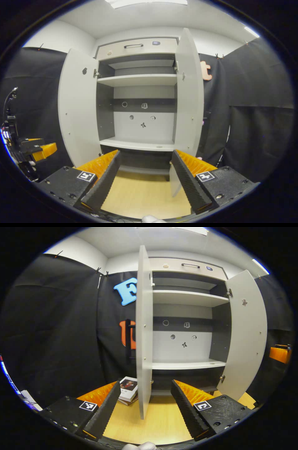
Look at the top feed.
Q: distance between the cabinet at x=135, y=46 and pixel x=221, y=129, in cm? approximately 129.6 cm
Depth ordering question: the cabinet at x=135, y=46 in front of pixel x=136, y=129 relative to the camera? yes
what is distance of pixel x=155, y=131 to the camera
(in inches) approximately 34.3 in
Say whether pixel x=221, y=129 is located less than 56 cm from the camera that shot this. no
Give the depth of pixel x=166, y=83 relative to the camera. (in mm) approximately 686 mm
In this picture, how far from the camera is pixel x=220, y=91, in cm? approximately 96.0 cm
